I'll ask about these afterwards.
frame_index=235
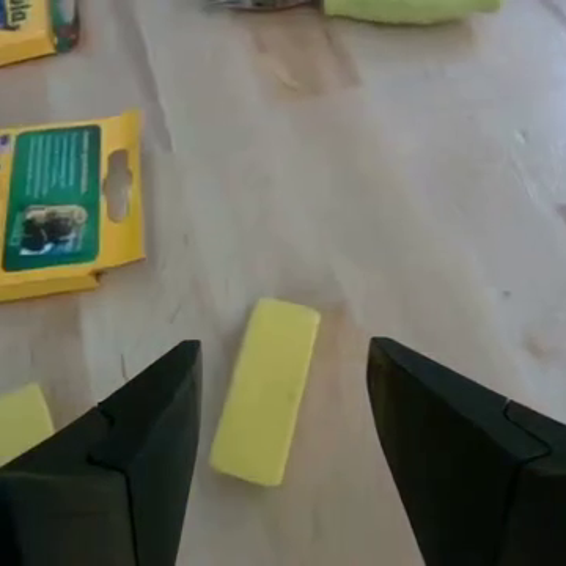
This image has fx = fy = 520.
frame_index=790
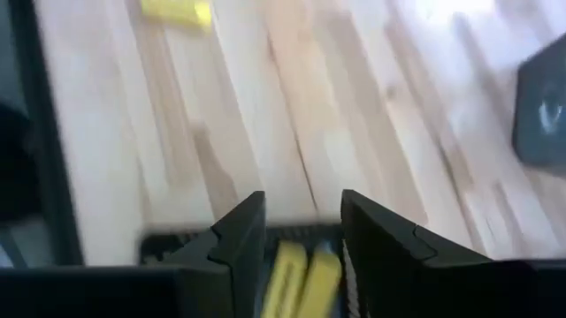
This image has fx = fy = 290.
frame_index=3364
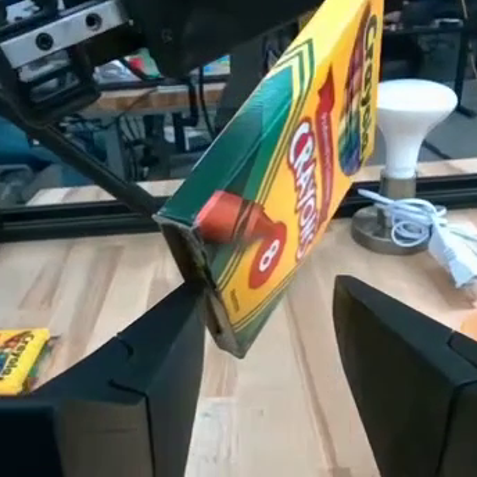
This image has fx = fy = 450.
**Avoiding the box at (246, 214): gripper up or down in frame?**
down

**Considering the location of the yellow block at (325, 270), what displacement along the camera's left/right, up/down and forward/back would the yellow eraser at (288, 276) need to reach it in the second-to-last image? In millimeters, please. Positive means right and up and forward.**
[29, 5, -1]

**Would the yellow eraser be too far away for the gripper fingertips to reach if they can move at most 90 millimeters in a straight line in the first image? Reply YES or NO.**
NO

